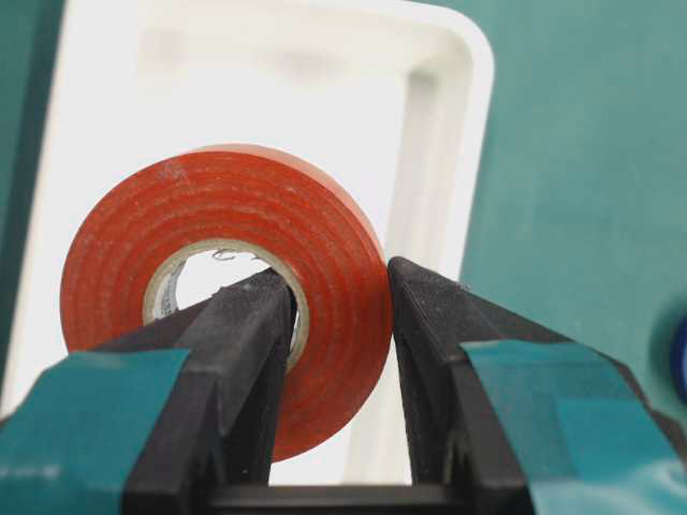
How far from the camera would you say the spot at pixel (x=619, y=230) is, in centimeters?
The spot at pixel (x=619, y=230) sits about 39.4 centimeters away.
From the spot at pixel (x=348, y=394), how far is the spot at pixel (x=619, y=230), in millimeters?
The distance is about 292 millimeters.
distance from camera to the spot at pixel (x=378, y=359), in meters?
Its depth is about 0.153 meters.
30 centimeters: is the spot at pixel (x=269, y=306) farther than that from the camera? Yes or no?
no
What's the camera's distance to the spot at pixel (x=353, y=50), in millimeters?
The spot at pixel (x=353, y=50) sits about 390 millimeters away.
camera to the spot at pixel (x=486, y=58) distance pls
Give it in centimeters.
About 35.2 centimeters.
